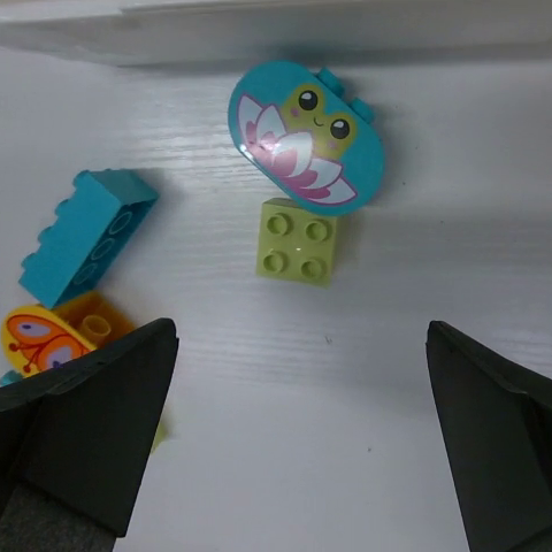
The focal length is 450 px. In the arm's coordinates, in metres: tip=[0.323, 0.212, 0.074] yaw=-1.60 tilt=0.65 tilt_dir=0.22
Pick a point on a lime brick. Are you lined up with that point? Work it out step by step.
Lime brick: pixel (299, 238)
Where the gripper would land, going straight down: (329, 283)
Gap right in the image ≈ -0.010 m
Gap up in the image ≈ 0.024 m
Image right, in the arm's axes = (cos(yaw), sin(yaw)) = (cos(-1.60), sin(-1.60)) = (-0.029, -1.000)
Image up, in the arm's axes = (-sin(yaw), cos(yaw)) = (1.000, -0.029)
Move = gap right × image right + gap up × image up = -0.010 × (-0.029, -1.000) + 0.024 × (1.000, -0.029) = (0.024, 0.009) m
Target = tip + move = (0.323, 0.212) + (0.024, 0.009) = (0.347, 0.221) m
Length of the move = √(0.024² + 0.009²) = 0.026 m
Lined up (within 0.02 m)? 0.026 ≥ 0.02, so no
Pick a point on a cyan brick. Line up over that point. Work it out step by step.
Cyan brick: pixel (86, 235)
Where the gripper would land, going straight down: (329, 283)
Gap right in the image ≈ -0.096 m
Gap up in the image ≈ 0.025 m
Image right, in the arm's axes = (cos(yaw), sin(yaw)) = (cos(-1.60), sin(-1.60)) = (-0.029, -1.000)
Image up, in the arm's axes = (-sin(yaw), cos(yaw)) = (1.000, -0.029)
Move = gap right × image right + gap up × image up = -0.096 × (-0.029, -1.000) + 0.025 × (1.000, -0.029) = (0.028, 0.095) m
Target = tip + move = (0.323, 0.212) + (0.028, 0.095) = (0.351, 0.307) m
Length of the move = √(0.028² + 0.095²) = 0.099 m
Lined up to begin with (within 0.02 m)? 0.099 ≥ 0.02, so no
